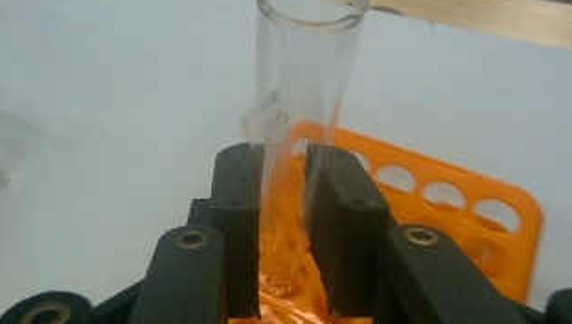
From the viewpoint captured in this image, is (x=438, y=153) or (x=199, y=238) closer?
(x=199, y=238)

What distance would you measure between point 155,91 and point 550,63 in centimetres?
29.8

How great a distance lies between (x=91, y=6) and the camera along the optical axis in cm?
40.0

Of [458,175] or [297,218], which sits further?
[458,175]

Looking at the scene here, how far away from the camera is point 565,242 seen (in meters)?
0.223

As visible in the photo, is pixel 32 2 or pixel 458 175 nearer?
pixel 458 175

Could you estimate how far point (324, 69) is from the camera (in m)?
0.069

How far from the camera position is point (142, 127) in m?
0.288

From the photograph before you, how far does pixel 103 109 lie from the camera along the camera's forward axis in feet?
0.991

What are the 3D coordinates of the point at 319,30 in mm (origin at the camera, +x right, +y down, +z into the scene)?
(5, -21, 64)

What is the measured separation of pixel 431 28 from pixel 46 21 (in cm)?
36.2

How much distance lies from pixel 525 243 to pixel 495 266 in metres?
0.017

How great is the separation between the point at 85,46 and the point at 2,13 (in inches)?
5.16

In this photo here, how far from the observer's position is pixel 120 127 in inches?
11.38

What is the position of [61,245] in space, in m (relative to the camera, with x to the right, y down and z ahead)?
(-0.136, 0.051, 0.229)

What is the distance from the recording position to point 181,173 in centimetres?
26.0

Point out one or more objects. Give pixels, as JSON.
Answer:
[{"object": "glass tube", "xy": [297, 118]}]

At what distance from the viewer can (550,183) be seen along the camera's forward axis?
0.246 meters
